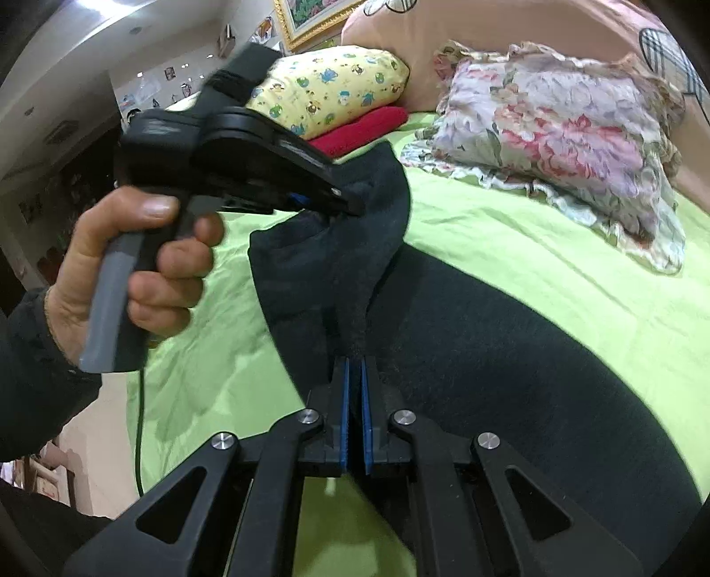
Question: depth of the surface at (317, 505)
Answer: Approx. 12.9 cm.

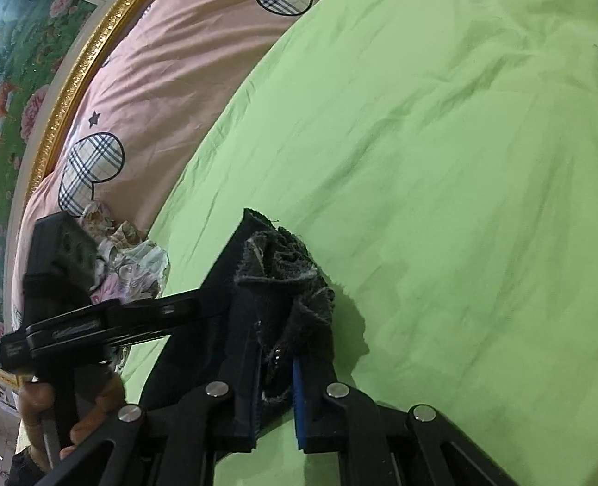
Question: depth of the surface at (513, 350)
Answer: Approx. 6.2 cm.

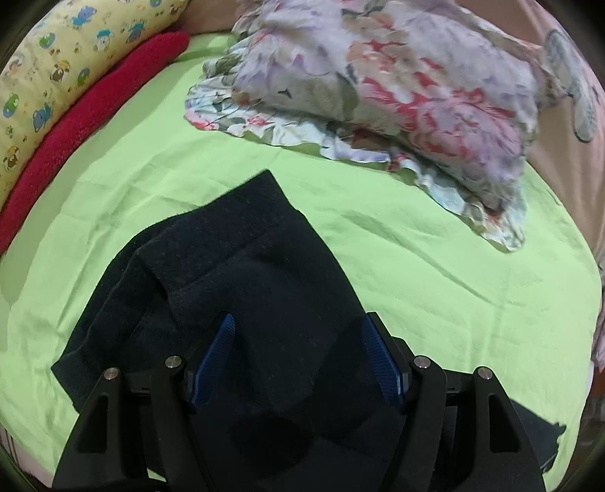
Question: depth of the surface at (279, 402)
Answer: Approx. 11.4 cm.

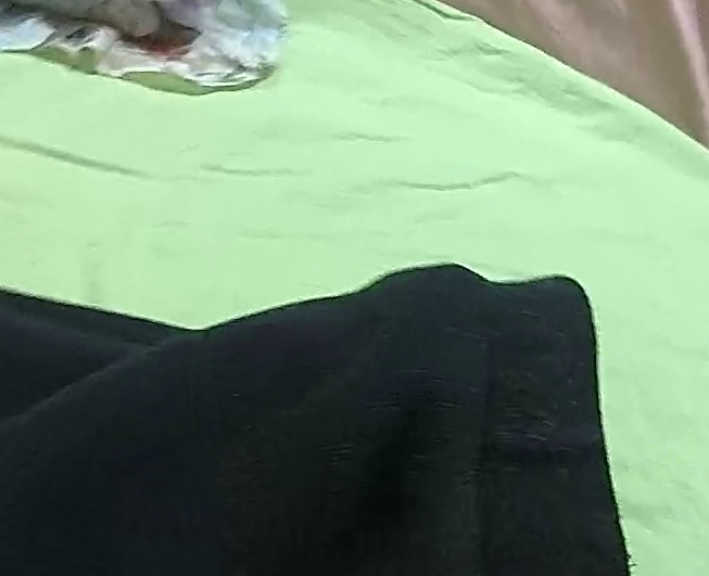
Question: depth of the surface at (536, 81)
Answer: Approx. 51.0 cm.

